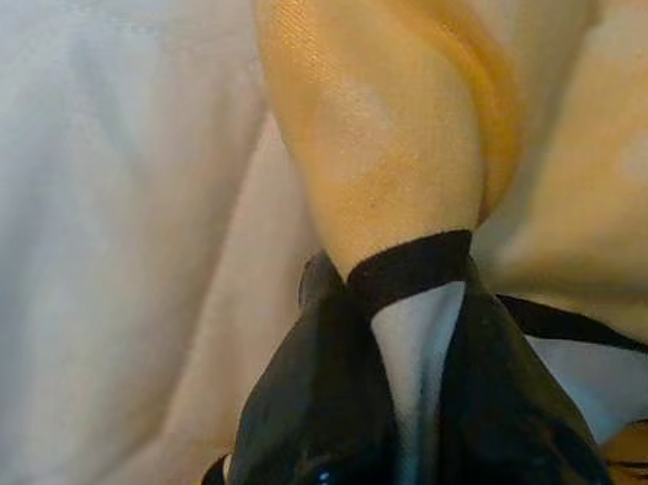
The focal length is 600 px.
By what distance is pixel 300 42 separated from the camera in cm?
7.1

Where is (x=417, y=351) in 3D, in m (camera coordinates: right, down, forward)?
(0.010, 0.011, 0.062)

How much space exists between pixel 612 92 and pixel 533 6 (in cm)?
2.0

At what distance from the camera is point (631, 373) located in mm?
99

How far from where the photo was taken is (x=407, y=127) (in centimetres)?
6.6

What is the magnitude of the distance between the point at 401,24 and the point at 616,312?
0.192ft

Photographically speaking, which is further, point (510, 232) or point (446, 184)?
point (510, 232)

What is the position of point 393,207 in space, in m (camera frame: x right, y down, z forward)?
(0.008, -0.004, 0.065)

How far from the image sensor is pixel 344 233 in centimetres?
6.8

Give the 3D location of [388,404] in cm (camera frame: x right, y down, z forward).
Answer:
(0.7, 1.7, 6.2)

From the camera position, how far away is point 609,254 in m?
0.087

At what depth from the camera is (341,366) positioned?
62 mm

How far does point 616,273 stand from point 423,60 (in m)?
0.045

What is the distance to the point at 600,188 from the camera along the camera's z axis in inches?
3.38

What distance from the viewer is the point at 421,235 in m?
0.065

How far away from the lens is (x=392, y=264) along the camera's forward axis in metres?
0.064

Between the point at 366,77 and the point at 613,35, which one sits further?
the point at 613,35

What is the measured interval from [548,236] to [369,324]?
38 mm

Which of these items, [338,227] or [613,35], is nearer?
[338,227]
